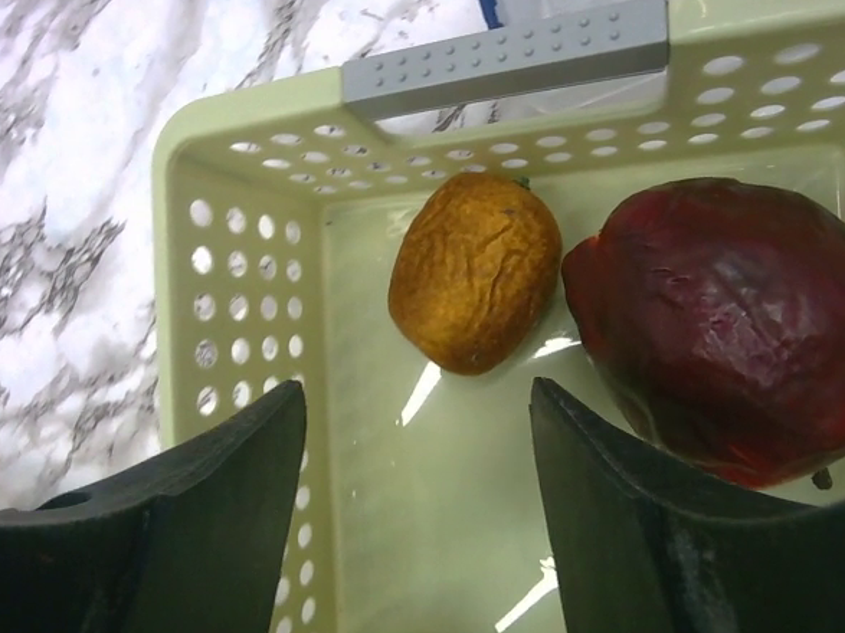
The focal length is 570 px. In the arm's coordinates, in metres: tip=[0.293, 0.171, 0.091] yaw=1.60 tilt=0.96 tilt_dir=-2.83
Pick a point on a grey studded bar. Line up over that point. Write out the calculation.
Grey studded bar: pixel (616, 41)
Where the gripper would land: (494, 377)
Offset right in the picture ≈ 0.053 m
Offset up in the picture ≈ 0.079 m
Picture right, in the arm's axes = (cos(yaw), sin(yaw)) = (cos(1.60), sin(1.60)) = (-0.029, 1.000)
Picture up, in the arm's axes = (-sin(yaw), cos(yaw)) = (-1.000, -0.029)
Move = offset right · picture right + offset up · picture up = 0.053 · (-0.029, 1.000) + 0.079 · (-1.000, -0.029) = (-0.081, 0.051) m
Target = tip + move = (0.293, 0.171) + (-0.081, 0.051) = (0.212, 0.222) m
Length of the move = √((-0.081)² + 0.051²) = 0.096 m
Lined up before moving (within 0.02 m)? 0.096 ≥ 0.02, so no
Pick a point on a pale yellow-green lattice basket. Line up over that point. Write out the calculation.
Pale yellow-green lattice basket: pixel (287, 202)
Where the gripper would land: (494, 377)
Offset right in the picture ≈ -0.070 m
Offset up in the picture ≈ 0.067 m
Picture right, in the arm's axes = (cos(yaw), sin(yaw)) = (cos(1.60), sin(1.60)) = (-0.029, 1.000)
Picture up, in the arm's axes = (-sin(yaw), cos(yaw)) = (-1.000, -0.029)
Move = offset right · picture right + offset up · picture up = -0.070 · (-0.029, 1.000) + 0.067 · (-1.000, -0.029) = (-0.065, -0.072) m
Target = tip + move = (0.293, 0.171) + (-0.065, -0.072) = (0.228, 0.099) m
Length of the move = √((-0.065)² + (-0.072)²) = 0.097 m
Lined up before moving (within 0.02 m)? 0.097 ≥ 0.02, so no
